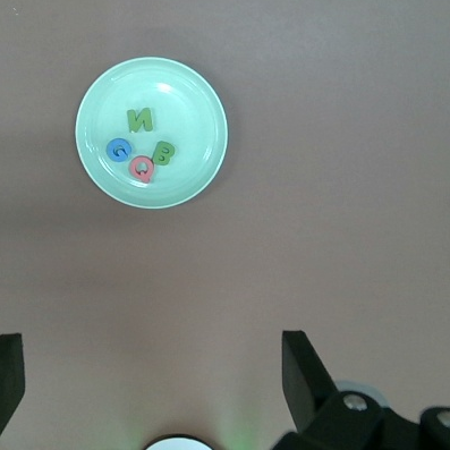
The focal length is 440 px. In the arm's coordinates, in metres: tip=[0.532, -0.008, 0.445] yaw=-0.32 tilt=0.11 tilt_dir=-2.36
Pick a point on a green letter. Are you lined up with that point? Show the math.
Green letter: pixel (139, 120)
Going straight down, the gripper lands at: (186, 153)
Error right in the image ≈ -0.062 m
Error up in the image ≈ 0.045 m
Image right, in the arm's axes = (cos(yaw), sin(yaw)) = (cos(-0.32), sin(-0.32)) = (0.949, -0.315)
Image up, in the arm's axes = (-sin(yaw), cos(yaw)) = (0.315, 0.949)
Move = error right × image right + error up × image up = -0.062 × (0.949, -0.315) + 0.045 × (0.315, 0.949) = (-0.045, 0.062) m
New position = tip + move = (0.532, -0.008) + (-0.045, 0.062) = (0.487, 0.054) m
Distance to move = √((-0.045)² + 0.062²) = 0.077 m
Lined up (within 0.02 m)? 0.077 ≥ 0.02, so no
